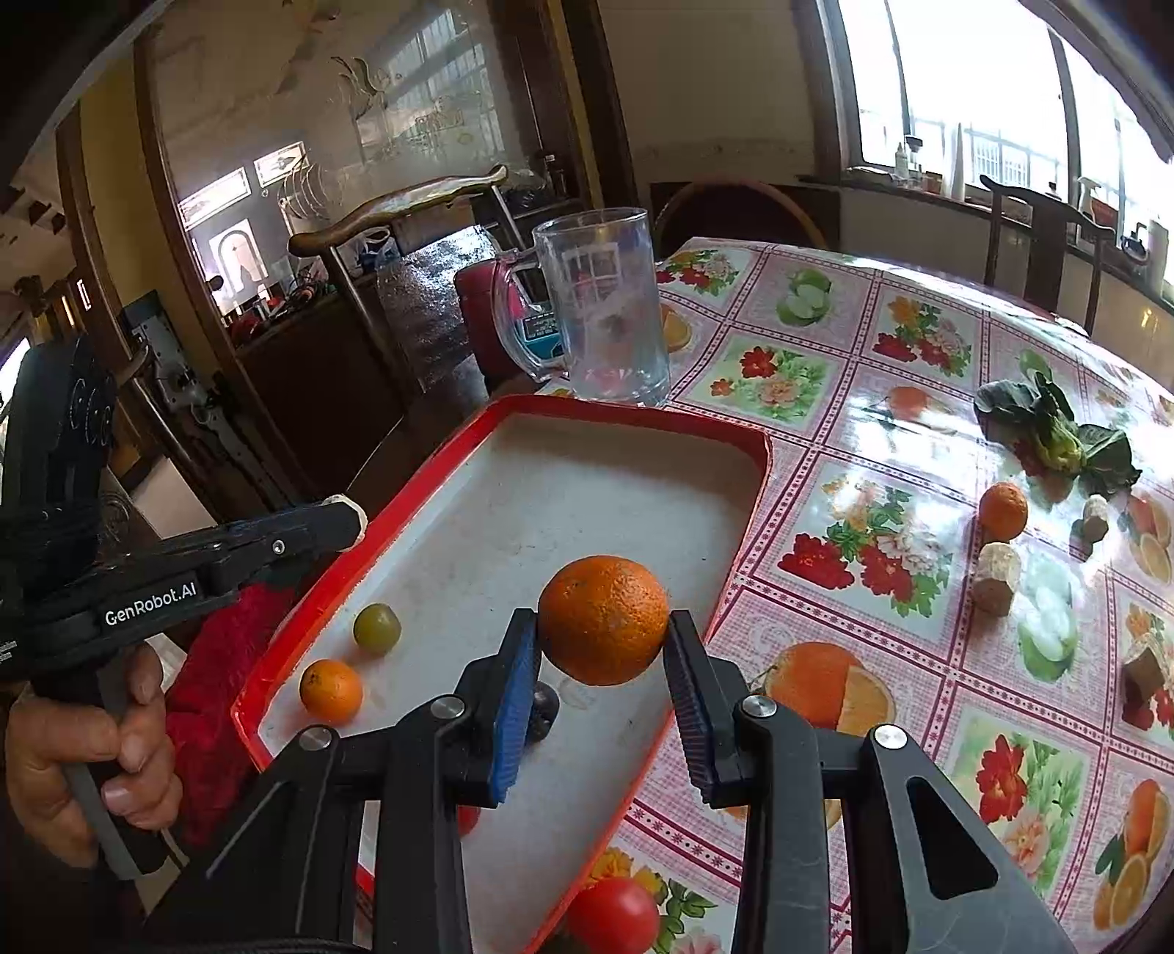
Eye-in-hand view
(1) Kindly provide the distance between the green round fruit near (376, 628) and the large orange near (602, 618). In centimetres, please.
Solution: 16.4cm
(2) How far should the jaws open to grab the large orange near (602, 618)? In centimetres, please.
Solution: 3.2cm
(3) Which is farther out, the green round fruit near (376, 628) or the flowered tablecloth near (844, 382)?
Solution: the flowered tablecloth
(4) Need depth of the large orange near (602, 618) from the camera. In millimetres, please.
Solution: 104mm
